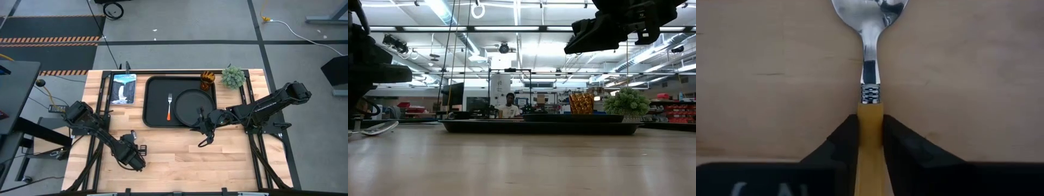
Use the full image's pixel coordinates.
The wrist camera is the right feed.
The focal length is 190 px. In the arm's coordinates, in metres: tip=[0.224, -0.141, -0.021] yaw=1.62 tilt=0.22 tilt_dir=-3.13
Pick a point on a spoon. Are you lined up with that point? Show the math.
Spoon: pixel (870, 18)
Where the gripper would land: (872, 126)
Offset right in the picture ≈ -0.002 m
Offset up in the picture ≈ 0.055 m
Picture right, in the arm's axes = (cos(yaw), sin(yaw)) = (cos(1.62), sin(1.62)) = (-0.049, 0.999)
Picture up, in the arm's axes = (-sin(yaw), cos(yaw)) = (-0.999, -0.049)
Move = offset right × picture right + offset up × picture up = -0.002 × (-0.049, 0.999) + 0.055 × (-0.999, -0.049) = (-0.055, -0.005) m
Goal = tip + move = (0.224, -0.141) + (-0.055, -0.005) = (0.169, -0.146) m
Length of the move = √((-0.055)² + (-0.005)²) = 0.055 m
Lined up (within 0.02 m)? 0.055 ≥ 0.02, so no
